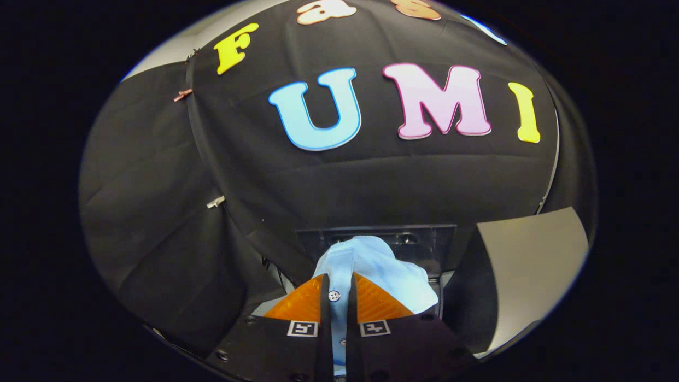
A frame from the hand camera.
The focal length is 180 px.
range the surface at <214, 262> to the surface at <457, 197> (cm): 123.4
the surface at <245, 282> depth from viewpoint (cm): 98.5
the surface at <245, 171> depth from viewpoint (cm): 76.2
Distance (the surface at <245, 171>, the surface at <197, 150>) (cm): 32.6
depth at the surface at <415, 124> (cm): 51.5
the surface at <214, 262> camera distance (cm): 72.8
distance between the surface at <245, 282> and the surface at <271, 269> (cm): 28.6
which farther the surface at <197, 150> or the surface at <271, 269>: surface at <271, 269>
